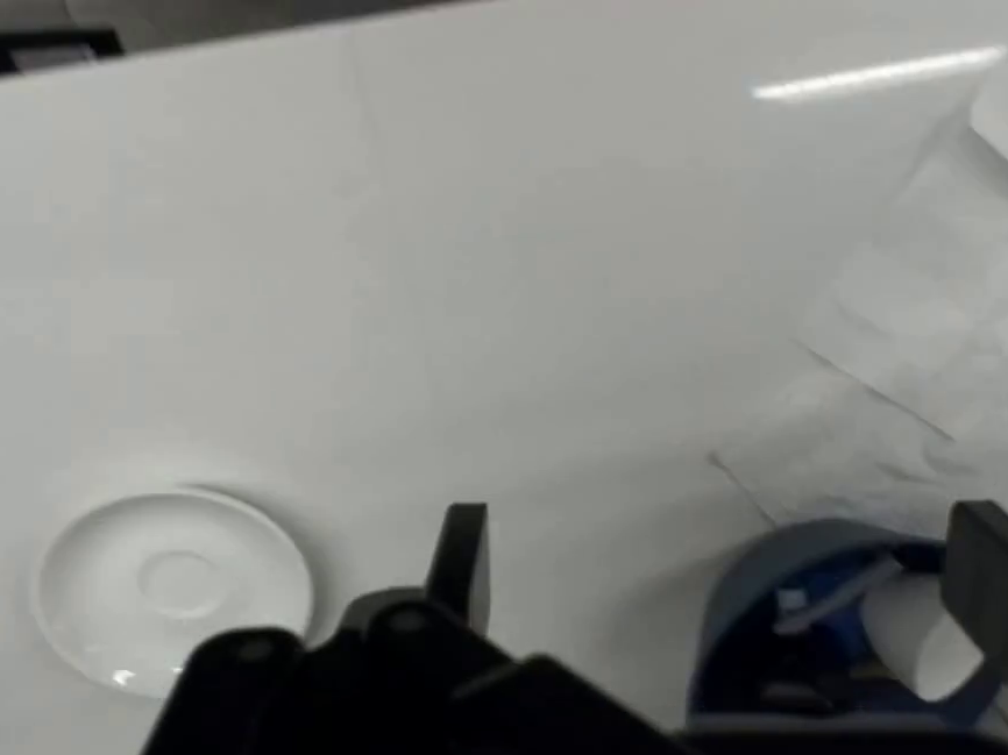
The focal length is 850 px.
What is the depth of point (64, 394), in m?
0.367
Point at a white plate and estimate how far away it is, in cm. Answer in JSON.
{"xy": [175, 568], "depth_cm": 40.5}
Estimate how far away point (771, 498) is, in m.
0.456
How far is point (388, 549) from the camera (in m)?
0.429
